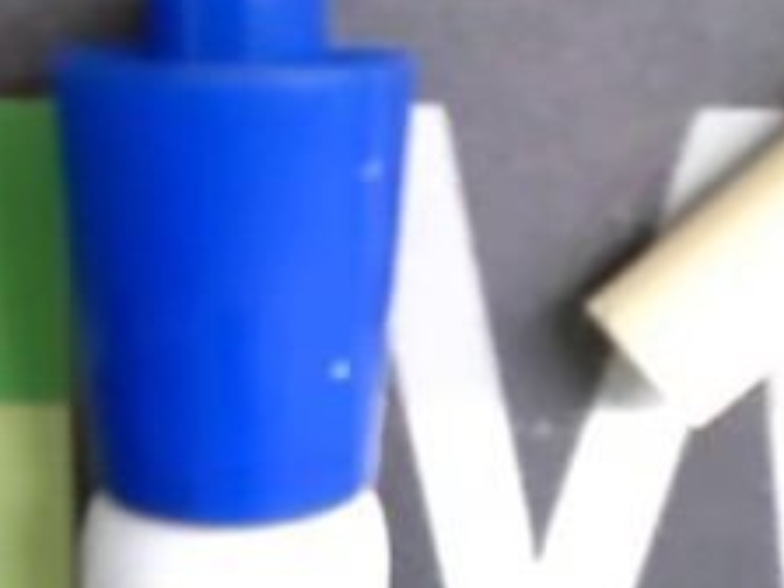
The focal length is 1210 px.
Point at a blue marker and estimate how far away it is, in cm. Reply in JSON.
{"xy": [229, 148], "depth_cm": 5.3}
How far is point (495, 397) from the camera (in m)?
0.08
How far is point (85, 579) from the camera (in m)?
0.07
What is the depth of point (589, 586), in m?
0.08
